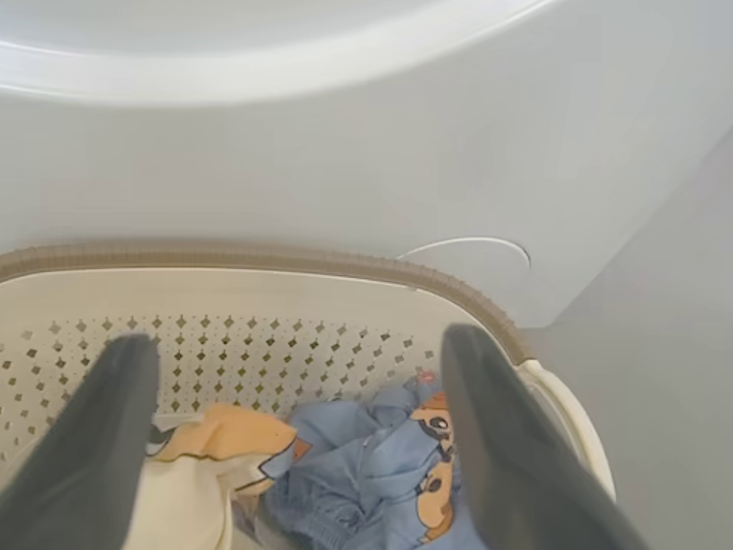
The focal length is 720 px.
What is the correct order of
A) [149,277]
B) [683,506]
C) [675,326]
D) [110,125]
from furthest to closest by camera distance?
[675,326]
[683,506]
[149,277]
[110,125]

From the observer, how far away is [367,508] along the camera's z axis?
1.104 ft

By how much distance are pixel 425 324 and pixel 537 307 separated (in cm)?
14.0

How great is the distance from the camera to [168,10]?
0.871ft

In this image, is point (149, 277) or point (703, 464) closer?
point (149, 277)

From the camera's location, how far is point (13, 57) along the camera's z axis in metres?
0.257

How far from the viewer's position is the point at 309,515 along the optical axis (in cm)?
38.3

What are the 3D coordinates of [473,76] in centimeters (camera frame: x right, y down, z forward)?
(4.4, -8.2, 30.3)

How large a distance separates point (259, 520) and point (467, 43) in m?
0.274

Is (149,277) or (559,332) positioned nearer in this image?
(149,277)

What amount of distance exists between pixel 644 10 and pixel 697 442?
0.357m

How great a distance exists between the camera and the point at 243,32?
0.279m

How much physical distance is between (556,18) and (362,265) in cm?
14.9

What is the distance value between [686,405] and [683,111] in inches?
11.08

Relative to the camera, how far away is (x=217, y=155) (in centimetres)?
30.9

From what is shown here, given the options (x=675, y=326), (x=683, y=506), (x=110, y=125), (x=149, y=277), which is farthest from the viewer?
(x=675, y=326)

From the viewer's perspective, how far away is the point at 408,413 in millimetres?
367

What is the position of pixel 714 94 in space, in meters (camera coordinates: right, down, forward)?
(0.163, -0.085, 0.346)

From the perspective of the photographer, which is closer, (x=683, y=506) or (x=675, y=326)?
(x=683, y=506)

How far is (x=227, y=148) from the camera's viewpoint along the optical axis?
0.307m

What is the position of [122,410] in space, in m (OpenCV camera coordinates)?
(-0.031, 0.017, 0.088)

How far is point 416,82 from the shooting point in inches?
11.75

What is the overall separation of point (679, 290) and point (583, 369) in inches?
5.61
